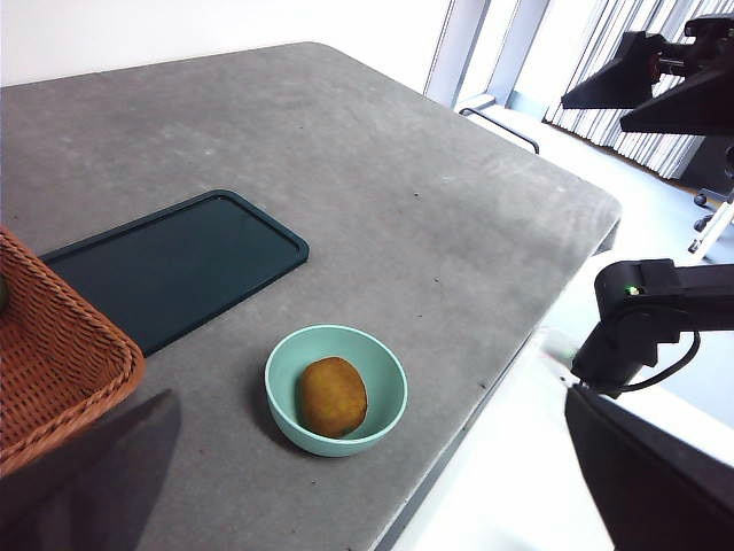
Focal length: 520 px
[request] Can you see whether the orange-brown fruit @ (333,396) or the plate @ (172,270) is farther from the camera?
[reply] plate
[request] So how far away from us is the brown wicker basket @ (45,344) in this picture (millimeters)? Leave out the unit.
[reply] 426
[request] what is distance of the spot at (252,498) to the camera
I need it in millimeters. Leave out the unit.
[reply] 397
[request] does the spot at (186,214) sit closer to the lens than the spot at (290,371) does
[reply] no
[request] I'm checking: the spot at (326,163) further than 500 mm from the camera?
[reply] yes
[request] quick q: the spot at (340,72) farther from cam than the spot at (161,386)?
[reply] yes
